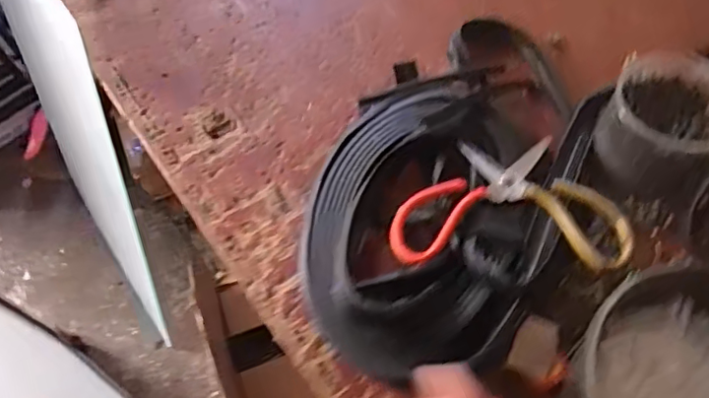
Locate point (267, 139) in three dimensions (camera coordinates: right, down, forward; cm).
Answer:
(-9.0, -6.2, 60.9)

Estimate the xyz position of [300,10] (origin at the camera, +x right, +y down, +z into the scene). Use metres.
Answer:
(-0.064, -0.224, 0.698)

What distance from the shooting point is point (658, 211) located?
54.6 centimetres

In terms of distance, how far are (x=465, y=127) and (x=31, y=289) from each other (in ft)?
4.053

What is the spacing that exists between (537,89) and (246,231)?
1.112 ft

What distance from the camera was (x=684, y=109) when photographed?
0.520m

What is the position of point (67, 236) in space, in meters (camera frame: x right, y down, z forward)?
(-0.712, 0.094, 1.458)

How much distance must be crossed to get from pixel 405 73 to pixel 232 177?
0.210 m

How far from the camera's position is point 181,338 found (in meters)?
1.328

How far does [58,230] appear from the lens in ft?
4.890

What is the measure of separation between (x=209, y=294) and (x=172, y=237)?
9.92 inches

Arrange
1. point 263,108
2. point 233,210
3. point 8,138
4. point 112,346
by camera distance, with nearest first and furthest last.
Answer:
point 233,210 → point 263,108 → point 112,346 → point 8,138

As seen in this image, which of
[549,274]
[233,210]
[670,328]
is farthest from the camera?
[233,210]

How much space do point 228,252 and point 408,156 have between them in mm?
193

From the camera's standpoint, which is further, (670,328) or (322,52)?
(322,52)

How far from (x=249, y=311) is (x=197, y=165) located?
0.648 metres

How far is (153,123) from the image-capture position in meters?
0.622

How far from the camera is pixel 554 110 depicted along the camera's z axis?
641 mm

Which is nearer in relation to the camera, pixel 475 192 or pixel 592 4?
pixel 475 192

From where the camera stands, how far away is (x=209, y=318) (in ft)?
3.858

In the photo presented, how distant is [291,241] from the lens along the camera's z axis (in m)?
0.546

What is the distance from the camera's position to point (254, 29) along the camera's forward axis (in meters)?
0.686
